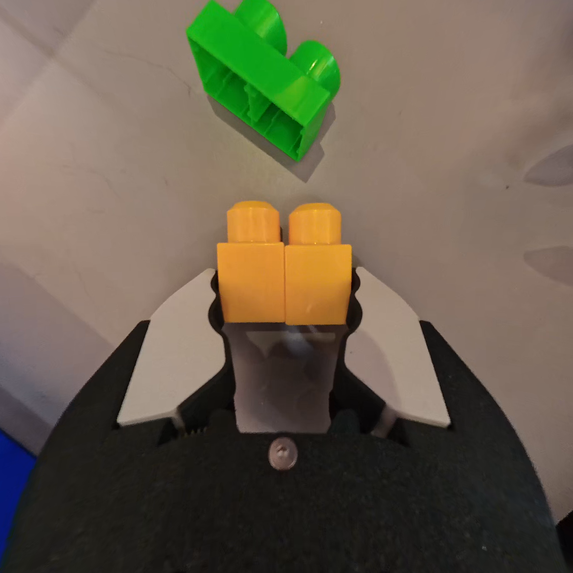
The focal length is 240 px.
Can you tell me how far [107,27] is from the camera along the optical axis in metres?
0.130

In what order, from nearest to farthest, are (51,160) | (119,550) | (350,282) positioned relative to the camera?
(119,550) < (350,282) < (51,160)

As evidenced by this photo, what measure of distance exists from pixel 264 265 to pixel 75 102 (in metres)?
0.143

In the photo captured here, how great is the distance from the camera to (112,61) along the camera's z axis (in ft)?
0.431

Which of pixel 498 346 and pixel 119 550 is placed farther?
pixel 498 346

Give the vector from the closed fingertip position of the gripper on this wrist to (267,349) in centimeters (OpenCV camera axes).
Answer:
(-1.1, 4.9, 0.6)

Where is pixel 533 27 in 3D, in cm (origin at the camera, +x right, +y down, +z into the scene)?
(13.1, -13.8, 12.8)

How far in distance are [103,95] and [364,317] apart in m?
0.181

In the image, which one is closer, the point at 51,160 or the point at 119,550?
the point at 119,550

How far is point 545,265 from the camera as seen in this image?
0.142m

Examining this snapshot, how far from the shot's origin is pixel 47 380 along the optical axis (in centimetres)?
15.2

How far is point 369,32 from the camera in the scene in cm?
12.9

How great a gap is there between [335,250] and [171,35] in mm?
147

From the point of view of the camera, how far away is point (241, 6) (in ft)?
0.347

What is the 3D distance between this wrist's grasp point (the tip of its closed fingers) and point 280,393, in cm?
7.8

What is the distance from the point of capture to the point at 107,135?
5.35 inches

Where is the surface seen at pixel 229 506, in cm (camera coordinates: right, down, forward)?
(-1.0, 3.9, 4.2)

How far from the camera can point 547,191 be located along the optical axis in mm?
137

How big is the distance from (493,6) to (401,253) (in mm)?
136

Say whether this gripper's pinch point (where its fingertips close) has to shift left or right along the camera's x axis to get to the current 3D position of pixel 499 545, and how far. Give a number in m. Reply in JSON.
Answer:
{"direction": "right", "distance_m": 0.035}

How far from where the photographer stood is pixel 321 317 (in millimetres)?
117

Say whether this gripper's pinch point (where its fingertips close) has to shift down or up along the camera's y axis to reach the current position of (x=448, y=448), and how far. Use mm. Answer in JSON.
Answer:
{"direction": "down", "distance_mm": 45}

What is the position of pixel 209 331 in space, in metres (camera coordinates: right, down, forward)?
(-0.027, 0.016, 0.084)

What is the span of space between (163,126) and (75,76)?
0.054m

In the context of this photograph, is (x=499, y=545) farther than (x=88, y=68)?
No

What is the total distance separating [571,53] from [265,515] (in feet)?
0.797

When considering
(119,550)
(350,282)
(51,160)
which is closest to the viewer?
(119,550)
